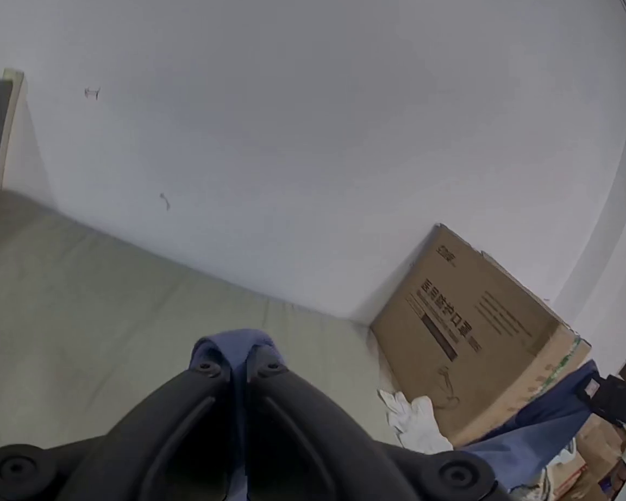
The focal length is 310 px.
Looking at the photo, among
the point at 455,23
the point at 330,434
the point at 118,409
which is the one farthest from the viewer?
the point at 455,23

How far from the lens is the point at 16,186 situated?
26.30 inches

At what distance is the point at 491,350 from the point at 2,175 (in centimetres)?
161.2

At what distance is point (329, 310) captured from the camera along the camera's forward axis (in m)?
1.21

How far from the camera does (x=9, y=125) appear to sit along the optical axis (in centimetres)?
56.8

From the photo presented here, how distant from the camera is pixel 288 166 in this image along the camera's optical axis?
0.90 meters

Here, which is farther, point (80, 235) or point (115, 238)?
point (115, 238)

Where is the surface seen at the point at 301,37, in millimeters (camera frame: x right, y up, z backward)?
(-4, 594, -736)

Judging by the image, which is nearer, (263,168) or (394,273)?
(263,168)

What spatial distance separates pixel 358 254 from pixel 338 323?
272 millimetres

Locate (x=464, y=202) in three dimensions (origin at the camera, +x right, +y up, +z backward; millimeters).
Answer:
(610, 172, -1143)

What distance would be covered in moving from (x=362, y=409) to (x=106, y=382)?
0.65 metres

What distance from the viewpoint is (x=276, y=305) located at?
103.6 centimetres

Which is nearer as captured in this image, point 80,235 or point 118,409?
point 118,409

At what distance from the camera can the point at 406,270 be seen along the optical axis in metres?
1.22

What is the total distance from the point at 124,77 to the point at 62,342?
2.330ft

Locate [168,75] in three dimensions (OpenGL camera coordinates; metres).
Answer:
(-0.382, 0.484, -0.688)

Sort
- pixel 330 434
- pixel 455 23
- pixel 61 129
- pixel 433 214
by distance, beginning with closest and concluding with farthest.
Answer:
pixel 330 434
pixel 61 129
pixel 455 23
pixel 433 214

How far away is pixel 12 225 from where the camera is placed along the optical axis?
1.831 feet

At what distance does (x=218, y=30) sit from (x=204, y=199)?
0.51 m

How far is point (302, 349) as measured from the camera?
2.943ft

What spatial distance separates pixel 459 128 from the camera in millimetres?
992

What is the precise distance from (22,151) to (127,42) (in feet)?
1.65
